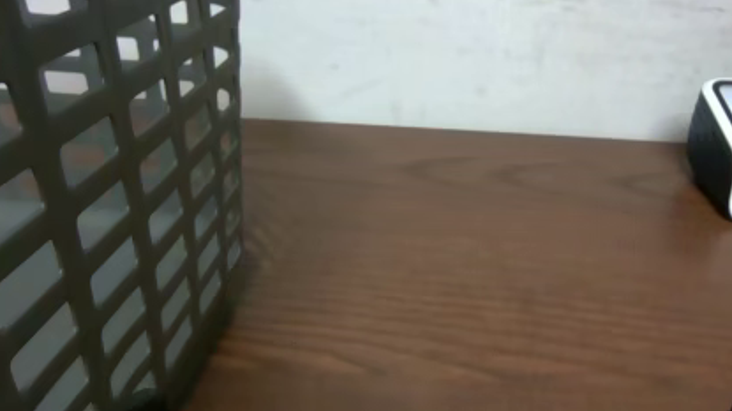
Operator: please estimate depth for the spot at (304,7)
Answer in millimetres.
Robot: about 544 millimeters
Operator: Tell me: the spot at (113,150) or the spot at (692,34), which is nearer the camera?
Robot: the spot at (113,150)
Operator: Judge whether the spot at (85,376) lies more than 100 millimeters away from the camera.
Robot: yes
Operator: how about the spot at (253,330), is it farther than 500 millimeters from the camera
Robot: no
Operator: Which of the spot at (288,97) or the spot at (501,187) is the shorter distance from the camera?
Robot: the spot at (501,187)
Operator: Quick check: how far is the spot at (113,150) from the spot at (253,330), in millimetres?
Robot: about 170 millimeters
